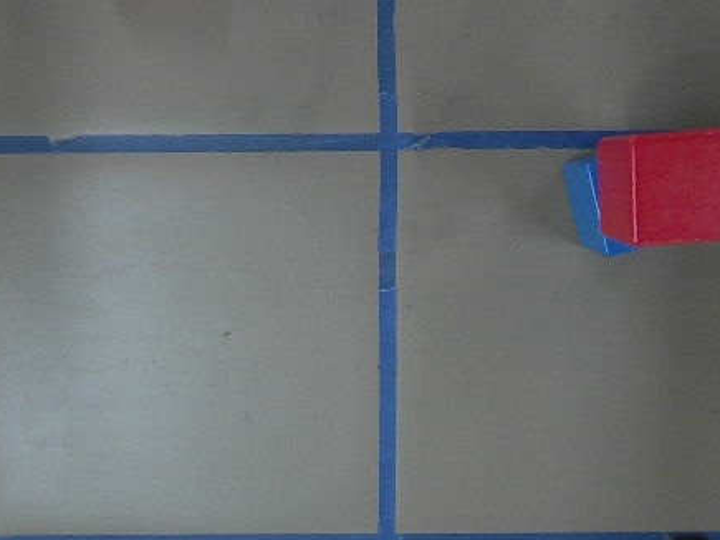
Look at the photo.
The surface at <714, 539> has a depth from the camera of 46.2 cm.
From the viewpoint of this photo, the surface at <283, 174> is 43.4 cm away.
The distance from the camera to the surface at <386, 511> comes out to 46.2 cm.
